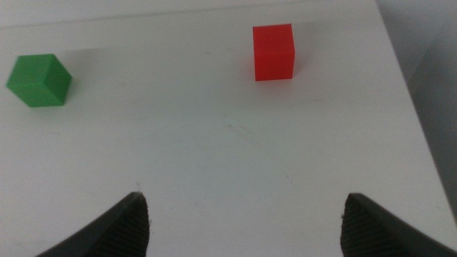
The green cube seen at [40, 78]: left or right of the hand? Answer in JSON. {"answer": "left"}
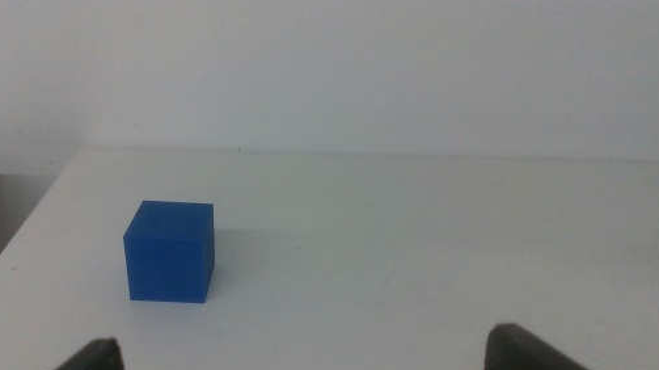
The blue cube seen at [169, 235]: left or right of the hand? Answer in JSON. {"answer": "left"}
